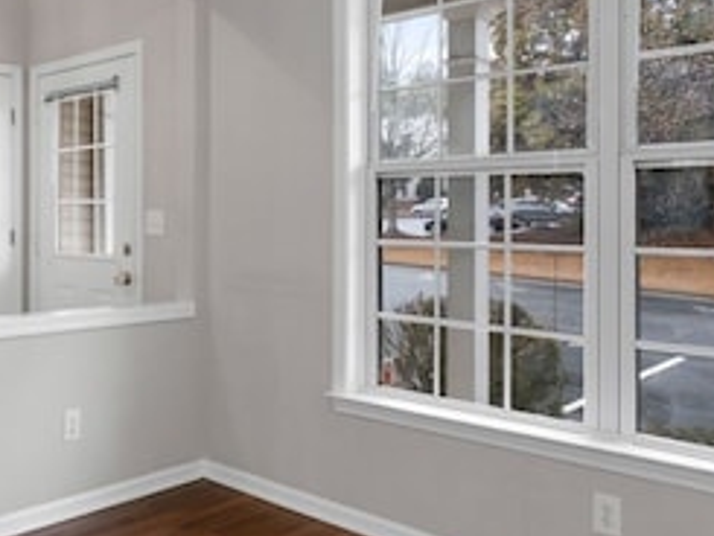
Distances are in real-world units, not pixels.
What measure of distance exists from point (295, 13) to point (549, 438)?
1.91 m

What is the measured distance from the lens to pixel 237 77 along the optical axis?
11.8 ft

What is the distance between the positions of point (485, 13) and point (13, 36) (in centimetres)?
315

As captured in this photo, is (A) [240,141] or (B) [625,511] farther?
(A) [240,141]

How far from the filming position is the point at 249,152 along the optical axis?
11.7 feet

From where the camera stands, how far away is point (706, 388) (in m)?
2.81

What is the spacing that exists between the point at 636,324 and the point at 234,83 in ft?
6.17

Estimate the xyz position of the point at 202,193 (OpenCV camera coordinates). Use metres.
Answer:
(-0.75, -0.36, 3.74)

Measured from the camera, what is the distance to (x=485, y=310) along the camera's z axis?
10.3 ft

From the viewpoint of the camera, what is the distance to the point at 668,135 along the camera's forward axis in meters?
2.77

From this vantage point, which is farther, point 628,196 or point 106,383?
point 106,383

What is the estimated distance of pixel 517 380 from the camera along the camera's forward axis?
311 cm

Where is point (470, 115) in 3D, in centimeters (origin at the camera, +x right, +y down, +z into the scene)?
(38, -57, 313)

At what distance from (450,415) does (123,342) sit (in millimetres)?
1375

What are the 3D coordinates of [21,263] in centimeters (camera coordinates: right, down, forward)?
(-220, -2, 485)

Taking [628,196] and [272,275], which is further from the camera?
[272,275]

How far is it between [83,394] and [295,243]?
112cm

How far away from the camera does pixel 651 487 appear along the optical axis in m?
2.79

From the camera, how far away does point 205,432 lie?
384 centimetres

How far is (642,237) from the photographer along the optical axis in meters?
2.84

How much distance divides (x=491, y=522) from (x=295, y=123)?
1.69m
